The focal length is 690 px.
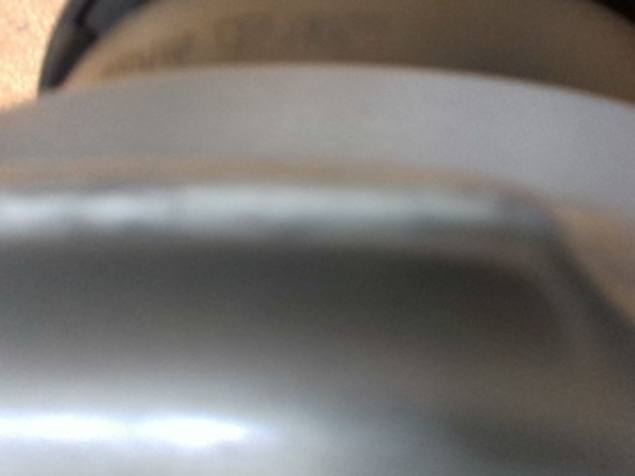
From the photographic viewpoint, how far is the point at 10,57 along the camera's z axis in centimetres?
44.2

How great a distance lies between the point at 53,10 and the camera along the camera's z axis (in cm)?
41.5

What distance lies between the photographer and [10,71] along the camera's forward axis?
0.449 metres

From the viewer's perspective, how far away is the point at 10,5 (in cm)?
41.8

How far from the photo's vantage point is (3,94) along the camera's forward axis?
462 mm
